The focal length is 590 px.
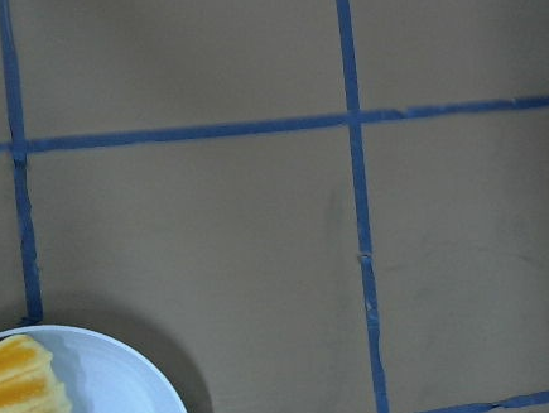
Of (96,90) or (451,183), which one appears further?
(451,183)

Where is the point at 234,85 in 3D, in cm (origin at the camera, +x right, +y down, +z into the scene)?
(-3.0, -8.9, 43.5)

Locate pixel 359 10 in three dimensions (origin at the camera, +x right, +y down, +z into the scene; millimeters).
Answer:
(64, -148, 445)

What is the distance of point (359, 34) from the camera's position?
0.445 meters

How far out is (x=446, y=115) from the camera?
1.482 feet

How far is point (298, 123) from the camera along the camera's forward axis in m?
0.440

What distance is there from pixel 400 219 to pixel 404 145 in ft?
0.185

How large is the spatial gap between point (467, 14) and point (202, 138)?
22.7 cm

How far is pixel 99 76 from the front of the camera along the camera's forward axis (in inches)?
16.73

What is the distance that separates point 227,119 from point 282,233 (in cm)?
9.3

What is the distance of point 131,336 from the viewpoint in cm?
42.7

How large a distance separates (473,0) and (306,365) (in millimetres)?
310

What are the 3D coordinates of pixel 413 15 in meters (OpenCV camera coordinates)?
(0.106, -0.146, 0.449)

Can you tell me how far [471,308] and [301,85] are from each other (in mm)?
218

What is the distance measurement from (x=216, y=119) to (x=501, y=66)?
0.744 feet

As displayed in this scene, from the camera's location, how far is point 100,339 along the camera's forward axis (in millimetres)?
399

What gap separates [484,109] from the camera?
45.5 cm

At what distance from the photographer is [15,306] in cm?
41.9

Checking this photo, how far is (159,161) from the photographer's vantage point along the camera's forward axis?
429 mm

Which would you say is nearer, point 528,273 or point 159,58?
point 159,58
